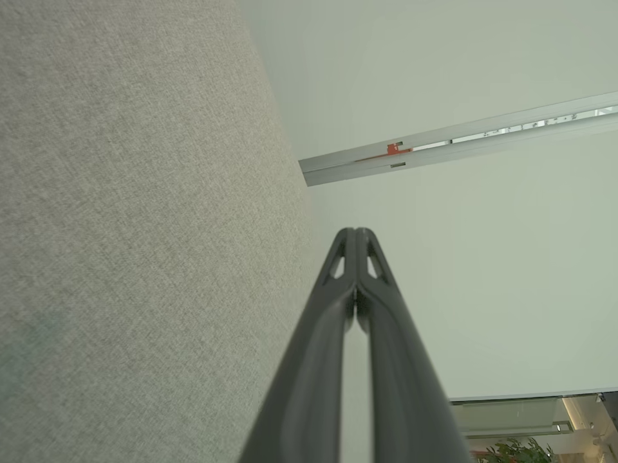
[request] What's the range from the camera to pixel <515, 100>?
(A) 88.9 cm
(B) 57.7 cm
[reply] (B)
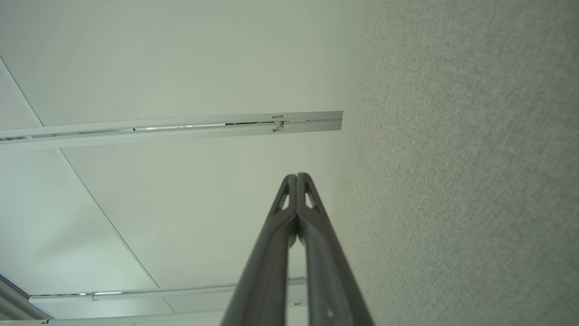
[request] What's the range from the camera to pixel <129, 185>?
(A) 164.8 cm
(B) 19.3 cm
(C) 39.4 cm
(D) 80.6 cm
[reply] (D)
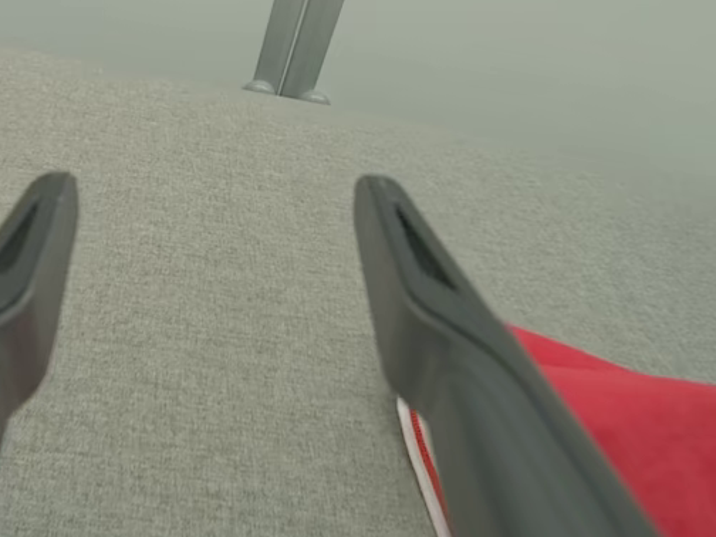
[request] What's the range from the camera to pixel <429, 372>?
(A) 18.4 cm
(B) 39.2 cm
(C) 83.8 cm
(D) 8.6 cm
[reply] (D)
